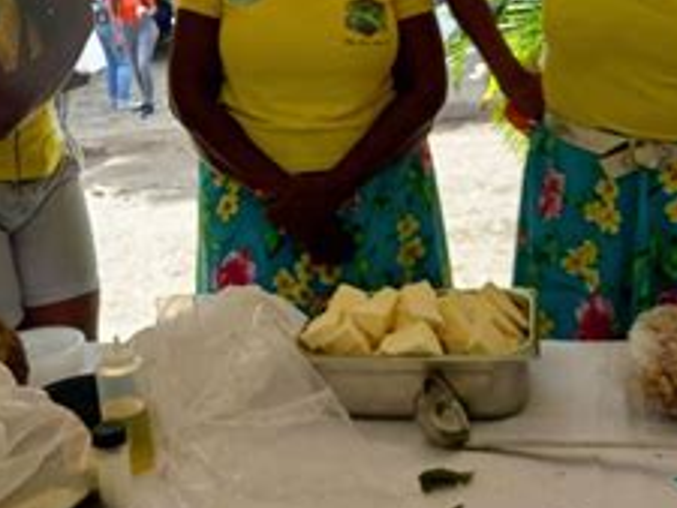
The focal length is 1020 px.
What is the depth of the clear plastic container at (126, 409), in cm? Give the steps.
Edge pixels: (112, 343), (138, 476)
Actual size ≈ 17.5 cm
Size in pixels = √((138 − 112)² + (476 − 343)²) = 136 px
Distance from the camera = focal length × actual size ÷ size in pixels = 1020 × 17.5 ÷ 136 = 131.2 cm
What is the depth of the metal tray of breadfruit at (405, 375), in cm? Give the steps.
Edge pixels: (318, 373), (533, 306)
Actual size ≈ 29.6 cm
Size in pixels = √((533 − 318)² + (373 − 306)²) = 225 px
Distance from the camera = focal length × actual size ÷ size in pixels = 1020 × 29.6 ÷ 225 = 134.2 cm
